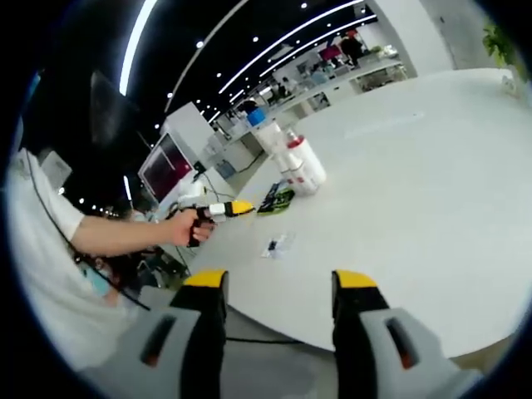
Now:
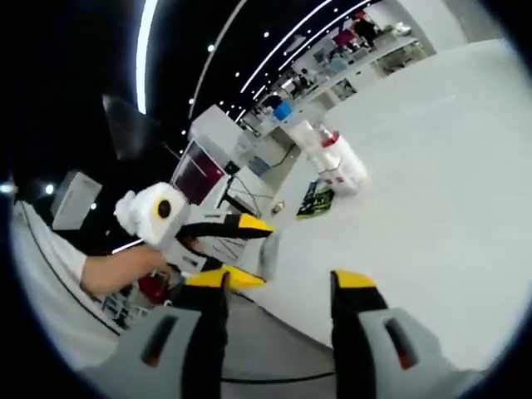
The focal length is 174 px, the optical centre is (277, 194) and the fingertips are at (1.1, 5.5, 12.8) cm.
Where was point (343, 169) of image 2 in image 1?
[304, 170]
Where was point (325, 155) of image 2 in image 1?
[289, 155]
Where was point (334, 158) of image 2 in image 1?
[297, 159]
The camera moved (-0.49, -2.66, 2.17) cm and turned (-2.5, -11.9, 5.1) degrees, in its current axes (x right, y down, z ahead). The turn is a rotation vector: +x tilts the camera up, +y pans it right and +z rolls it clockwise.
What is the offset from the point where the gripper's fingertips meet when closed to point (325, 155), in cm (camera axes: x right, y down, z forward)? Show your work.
Match in image 1: (289, 155)
Lens distortion: too large to triangulate
Depth ≈ 33.7 cm
Right of the camera ≈ 9.7 cm
Down from the camera ≈ -8.0 cm
From the fingertips = (right, down, depth) − fingertips = (9.7, -8.0, 33.7) − (1.1, 5.5, 12.8) = (8.6, -13.5, 20.9) cm
Would the fingertips close on that exact spot? no
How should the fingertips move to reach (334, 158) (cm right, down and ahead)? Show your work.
Match in image 1: (297, 159)
Lens distortion: too large to triangulate
Depth ≈ 33.2 cm
Right of the camera ≈ 11.5 cm
Down from the camera ≈ -7.3 cm
From the fingertips = (right, down, depth) − fingertips = (11.5, -7.3, 33.2) − (1.1, 5.5, 12.8) = (10.4, -12.8, 20.4) cm
Would the fingertips close on that exact spot? no
